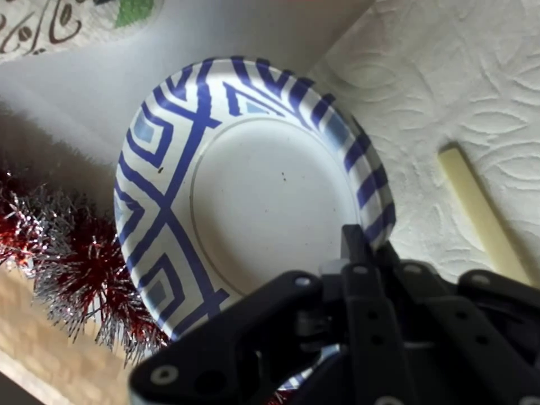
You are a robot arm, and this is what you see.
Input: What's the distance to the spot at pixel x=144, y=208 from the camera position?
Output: Approximately 203 mm
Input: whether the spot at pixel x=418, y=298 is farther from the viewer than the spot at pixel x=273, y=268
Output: No
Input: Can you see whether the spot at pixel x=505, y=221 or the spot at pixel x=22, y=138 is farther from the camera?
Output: The spot at pixel x=22, y=138
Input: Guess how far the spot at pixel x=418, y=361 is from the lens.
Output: Approximately 89 mm
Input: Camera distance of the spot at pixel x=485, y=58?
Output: Approximately 170 mm
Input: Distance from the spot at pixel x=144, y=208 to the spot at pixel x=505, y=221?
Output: Approximately 171 mm
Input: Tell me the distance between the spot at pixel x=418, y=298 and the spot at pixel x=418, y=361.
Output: Approximately 22 mm
